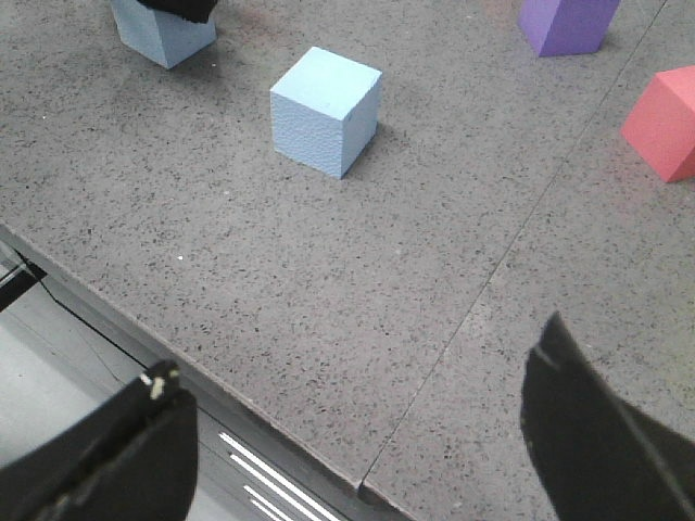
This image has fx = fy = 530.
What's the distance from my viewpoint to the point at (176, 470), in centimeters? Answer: approx. 10.5 centimeters
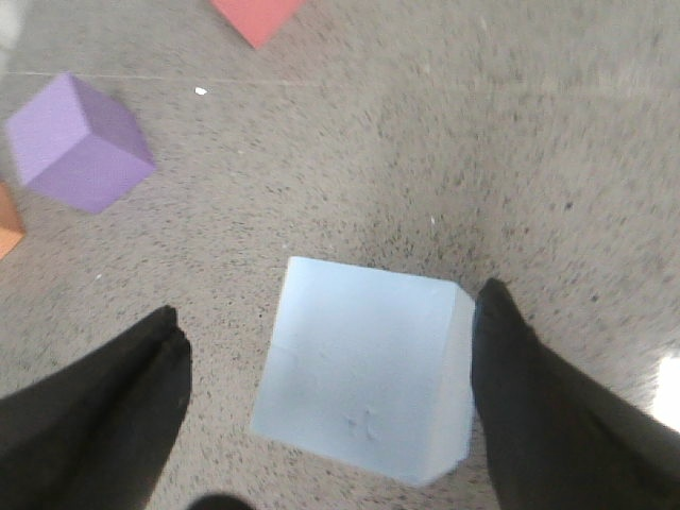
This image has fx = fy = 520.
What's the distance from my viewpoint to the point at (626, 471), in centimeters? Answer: approx. 6.6 centimeters
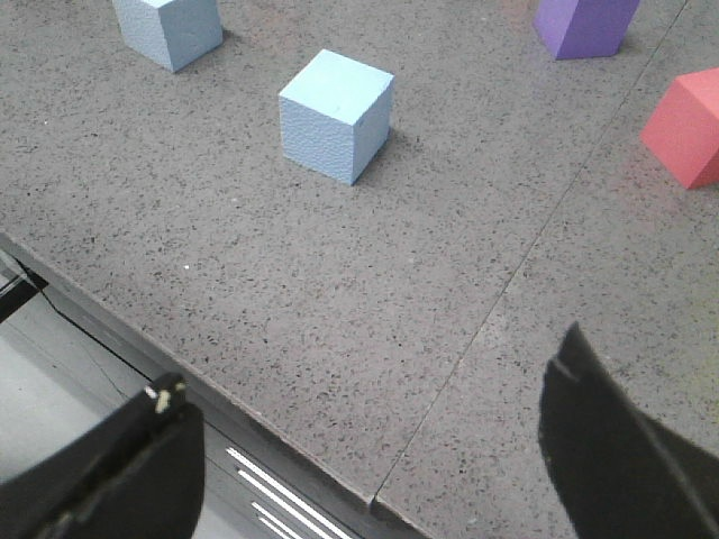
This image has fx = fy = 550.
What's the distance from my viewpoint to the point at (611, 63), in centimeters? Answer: approx. 51.9 centimeters
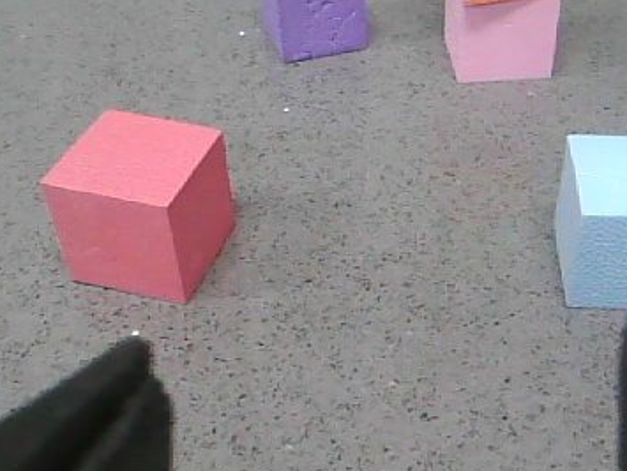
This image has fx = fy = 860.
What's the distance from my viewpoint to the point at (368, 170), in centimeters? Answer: approx. 48.9 centimeters
